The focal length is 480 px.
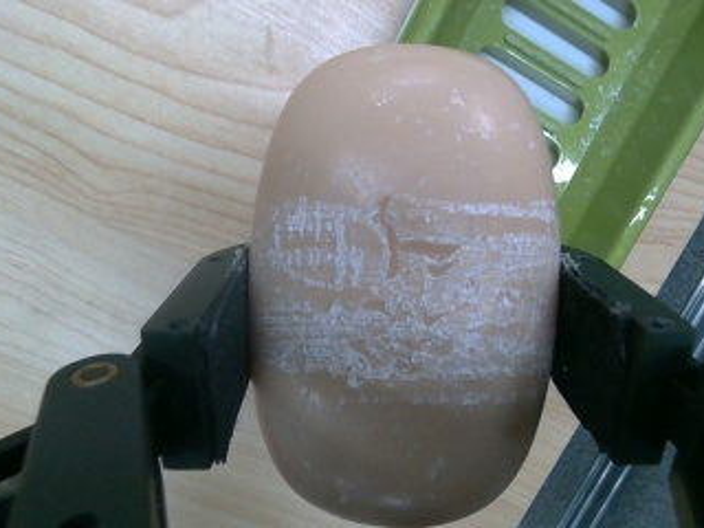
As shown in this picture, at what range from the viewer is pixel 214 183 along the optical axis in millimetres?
168

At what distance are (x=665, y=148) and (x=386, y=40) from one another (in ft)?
0.315

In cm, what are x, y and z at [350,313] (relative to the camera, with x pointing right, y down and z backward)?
(0.0, 0.7, -7.0)

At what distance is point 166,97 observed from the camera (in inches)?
6.38

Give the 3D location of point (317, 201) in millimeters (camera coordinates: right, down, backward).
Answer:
(-5, -9, -66)

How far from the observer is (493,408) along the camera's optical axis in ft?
0.244

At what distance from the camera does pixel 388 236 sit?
0.213 ft

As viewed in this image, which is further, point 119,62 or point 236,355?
point 119,62

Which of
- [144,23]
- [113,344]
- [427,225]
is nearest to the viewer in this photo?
[427,225]

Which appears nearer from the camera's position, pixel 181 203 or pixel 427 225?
pixel 427 225

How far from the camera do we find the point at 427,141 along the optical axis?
0.210ft

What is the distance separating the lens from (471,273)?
69 mm

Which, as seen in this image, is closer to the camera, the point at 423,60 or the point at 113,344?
the point at 423,60

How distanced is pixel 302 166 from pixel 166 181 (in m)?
0.116

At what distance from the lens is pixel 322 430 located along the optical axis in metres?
0.075

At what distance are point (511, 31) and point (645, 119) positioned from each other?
2.11 inches

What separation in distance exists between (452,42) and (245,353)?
0.128 meters

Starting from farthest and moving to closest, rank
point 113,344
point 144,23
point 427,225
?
point 113,344 → point 144,23 → point 427,225

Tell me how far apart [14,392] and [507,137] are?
19.6 centimetres

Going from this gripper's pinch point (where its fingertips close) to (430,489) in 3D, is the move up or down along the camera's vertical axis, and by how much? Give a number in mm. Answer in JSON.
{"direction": "down", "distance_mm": 30}

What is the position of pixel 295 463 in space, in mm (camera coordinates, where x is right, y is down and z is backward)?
(-9, 33, -80)

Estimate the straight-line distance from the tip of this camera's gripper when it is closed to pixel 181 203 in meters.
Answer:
0.096

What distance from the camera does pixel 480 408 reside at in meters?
0.074

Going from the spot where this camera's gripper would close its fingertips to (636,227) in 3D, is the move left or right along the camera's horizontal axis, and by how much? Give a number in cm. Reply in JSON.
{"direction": "right", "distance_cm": 7.5}

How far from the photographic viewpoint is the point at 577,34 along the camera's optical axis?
0.159 m

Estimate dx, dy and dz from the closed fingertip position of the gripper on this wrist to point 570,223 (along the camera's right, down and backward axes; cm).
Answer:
(6.4, -2.1, -5.3)

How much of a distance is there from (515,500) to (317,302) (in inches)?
7.14
